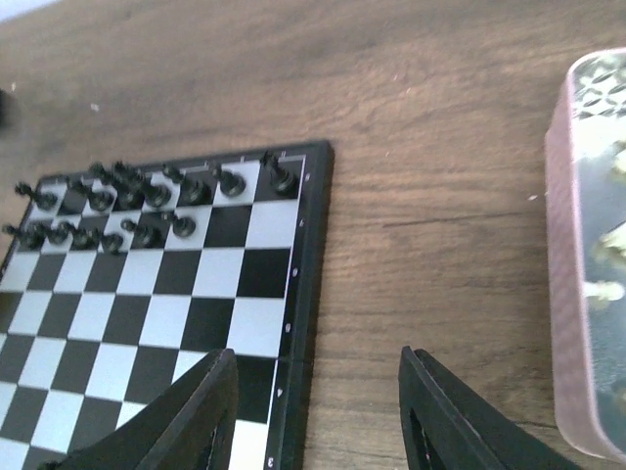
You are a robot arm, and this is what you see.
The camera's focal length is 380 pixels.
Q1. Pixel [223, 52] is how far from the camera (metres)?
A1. 0.359 metres

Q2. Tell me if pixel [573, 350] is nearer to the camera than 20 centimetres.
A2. Yes

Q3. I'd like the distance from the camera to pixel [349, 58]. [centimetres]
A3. 29.9 centimetres

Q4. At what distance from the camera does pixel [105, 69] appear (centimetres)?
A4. 42.4 centimetres

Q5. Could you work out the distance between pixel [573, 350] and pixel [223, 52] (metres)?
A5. 0.356 metres

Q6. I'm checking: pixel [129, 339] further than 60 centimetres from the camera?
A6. No

